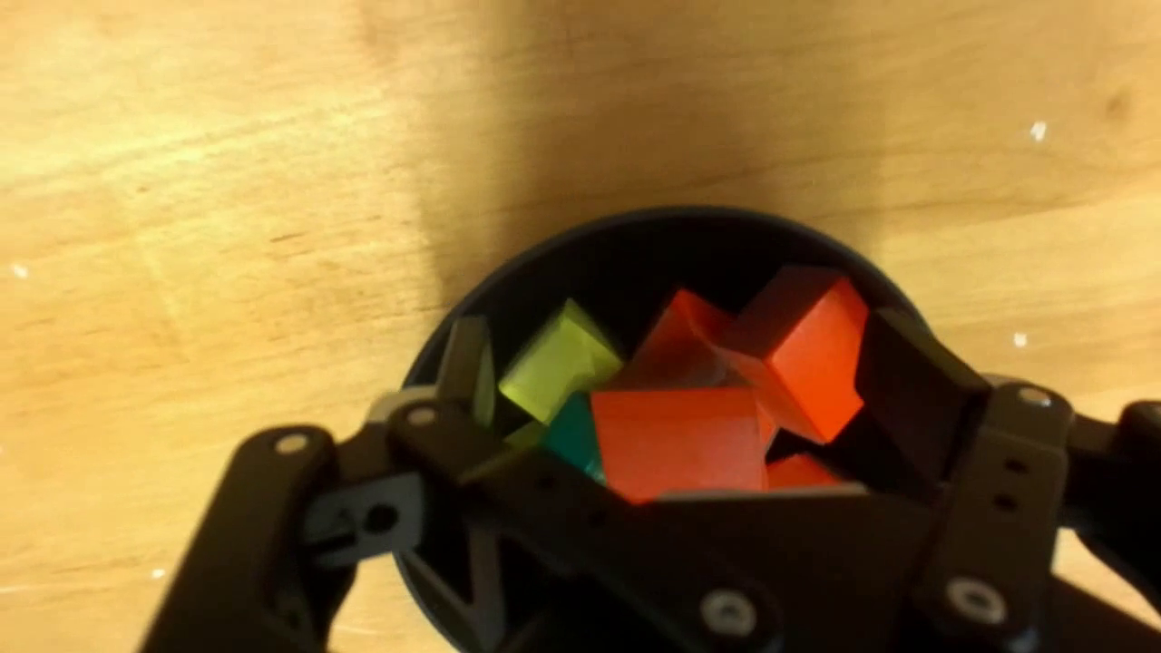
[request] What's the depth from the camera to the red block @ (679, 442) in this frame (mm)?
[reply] 186 millimeters
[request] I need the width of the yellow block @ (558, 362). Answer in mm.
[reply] 23 millimeters
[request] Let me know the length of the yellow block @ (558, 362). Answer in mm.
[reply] 36 millimeters
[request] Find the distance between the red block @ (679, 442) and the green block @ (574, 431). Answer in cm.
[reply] 3.5 centimeters
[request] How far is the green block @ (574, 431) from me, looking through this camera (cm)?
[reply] 20.5 centimeters
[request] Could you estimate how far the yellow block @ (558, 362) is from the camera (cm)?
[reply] 21.5 centimeters
